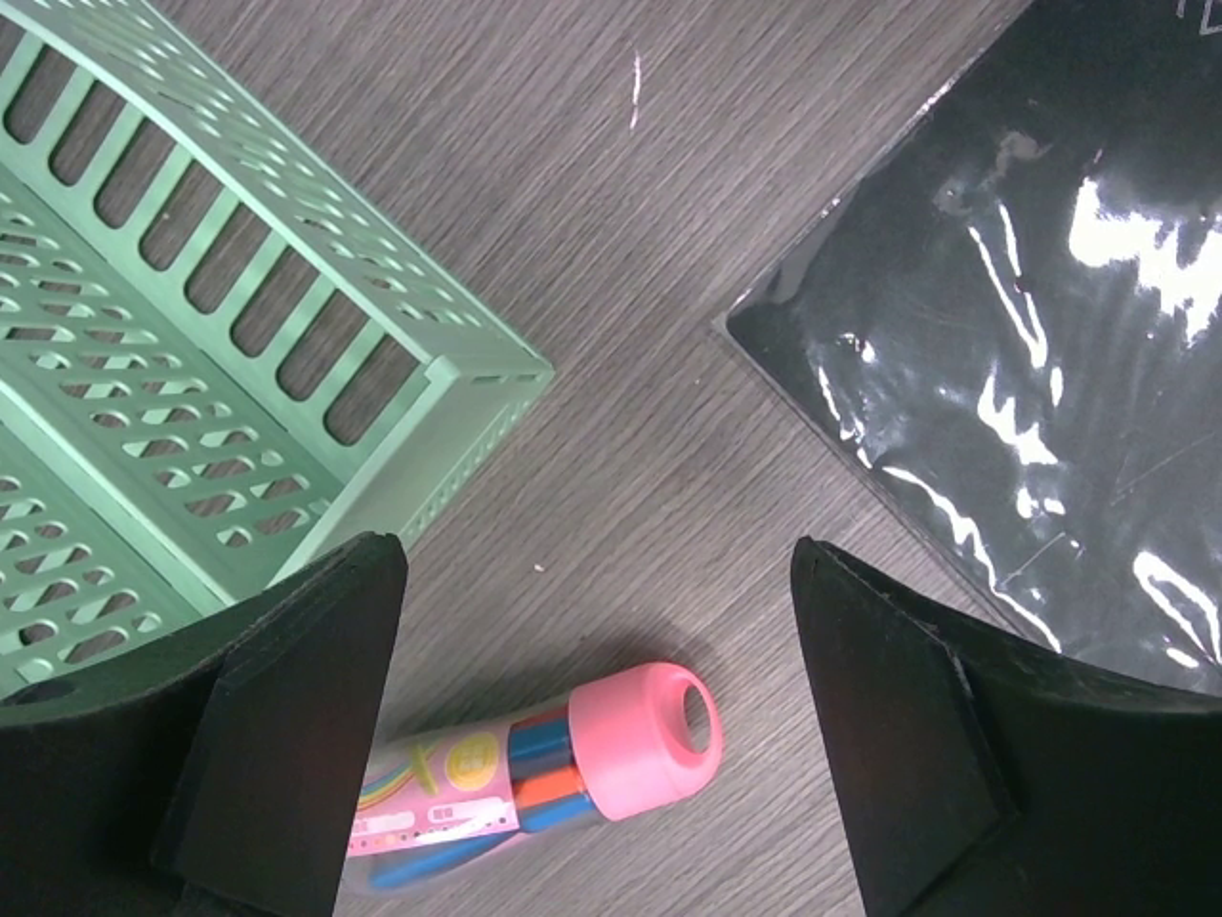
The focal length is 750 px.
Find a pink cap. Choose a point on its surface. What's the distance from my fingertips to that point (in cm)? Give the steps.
Where the fingertips would meet: pixel (595, 554), depth: about 14.9 cm
Pink cap: pixel (638, 759), depth: about 22.0 cm
Ahead = object depth - fingertip depth = 22.0 - 14.9 = 7.1 cm
Right of the fingertips: about 1.1 cm
Down from the fingertips: about 6.9 cm
Total distance = sqrt(ahead^2 + right^2 + down^2) = sqrt(7.1^2 + 1.1^2 + 6.9^2) = 10.0 cm
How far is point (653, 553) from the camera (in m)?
0.253
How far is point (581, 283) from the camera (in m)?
0.247
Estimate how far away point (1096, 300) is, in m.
0.216
